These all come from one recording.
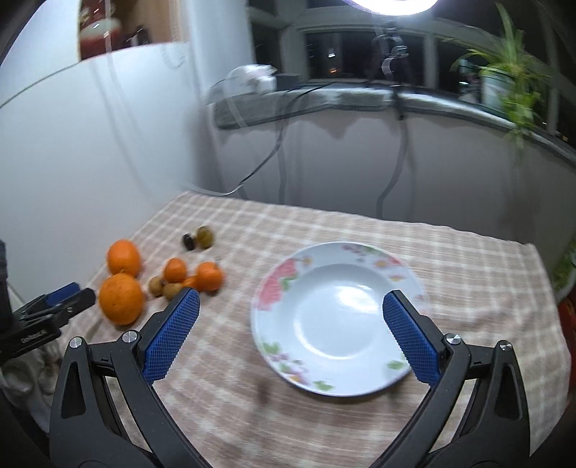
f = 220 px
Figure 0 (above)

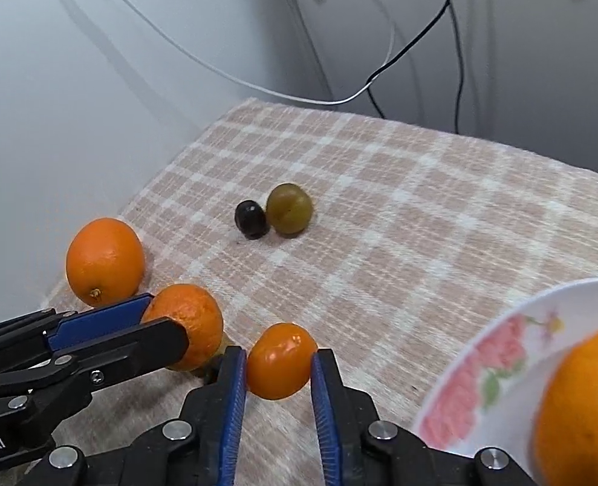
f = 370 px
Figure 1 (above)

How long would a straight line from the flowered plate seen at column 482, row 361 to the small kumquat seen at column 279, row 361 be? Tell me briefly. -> It comes to 8.3 centimetres.
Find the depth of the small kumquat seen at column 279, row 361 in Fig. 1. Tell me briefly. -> Around 12.4 centimetres.
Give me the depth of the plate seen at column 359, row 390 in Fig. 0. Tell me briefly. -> 13.5 centimetres.
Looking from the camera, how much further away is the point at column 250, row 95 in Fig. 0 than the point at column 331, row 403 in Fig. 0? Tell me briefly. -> Just about 31.0 centimetres.
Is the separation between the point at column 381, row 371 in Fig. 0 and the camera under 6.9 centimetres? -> no
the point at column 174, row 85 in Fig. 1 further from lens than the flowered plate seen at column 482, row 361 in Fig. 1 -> yes
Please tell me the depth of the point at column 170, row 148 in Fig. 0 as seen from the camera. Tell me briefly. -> It's about 46.8 centimetres away.
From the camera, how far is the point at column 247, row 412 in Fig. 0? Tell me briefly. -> It's roughly 14.9 centimetres from the lens.
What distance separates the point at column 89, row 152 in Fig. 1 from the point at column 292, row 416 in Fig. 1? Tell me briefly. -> ~32.2 centimetres
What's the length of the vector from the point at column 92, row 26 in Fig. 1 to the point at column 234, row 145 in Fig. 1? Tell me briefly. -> Roughly 20.1 centimetres in a straight line.
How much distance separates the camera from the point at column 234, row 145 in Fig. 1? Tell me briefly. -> I'd say 37.0 centimetres.
